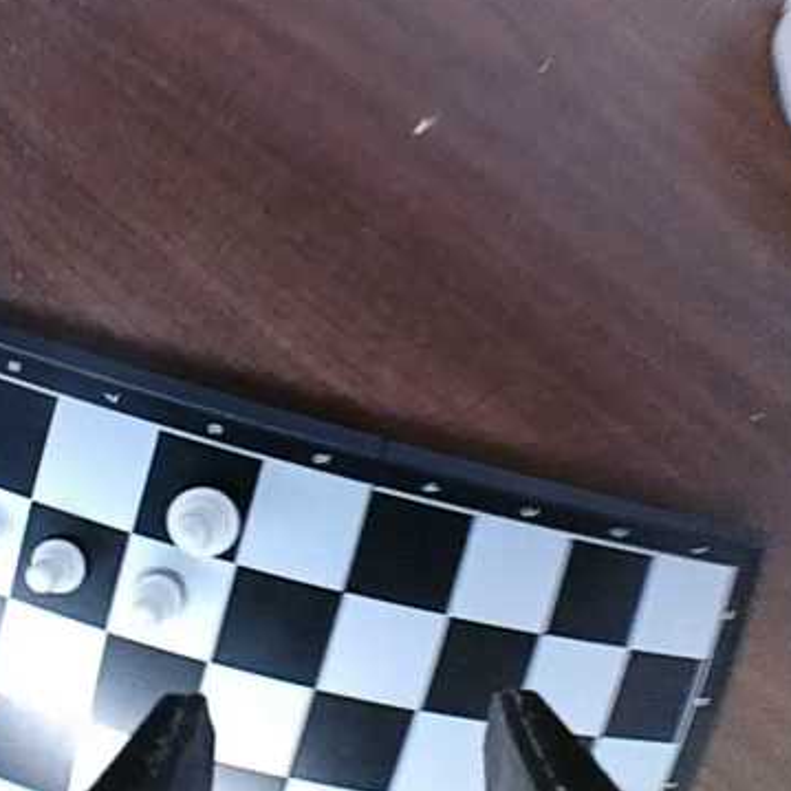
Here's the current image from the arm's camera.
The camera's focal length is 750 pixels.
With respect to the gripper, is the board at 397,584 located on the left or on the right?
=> Right.
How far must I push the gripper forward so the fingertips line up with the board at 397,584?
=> 3.9 inches.
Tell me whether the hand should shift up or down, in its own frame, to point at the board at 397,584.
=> Down.
